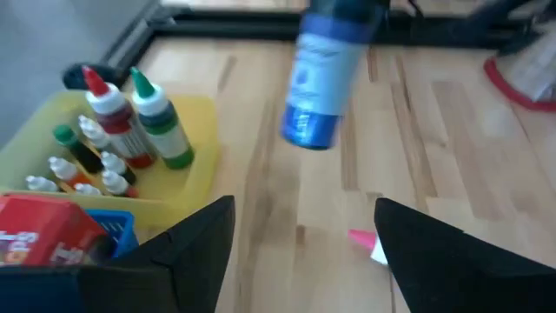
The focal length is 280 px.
(1) Tell me how far it is between the spot at (91, 213) and the yellow bin at (201, 165).
Solution: Approx. 9.7 cm
(2) Distance of the spot at (424, 225) relative to the spot at (507, 188)?
Solution: Approx. 29.7 cm
(3) Estimate the camera's range to the spot at (91, 213).
Solution: Approx. 22.9 cm
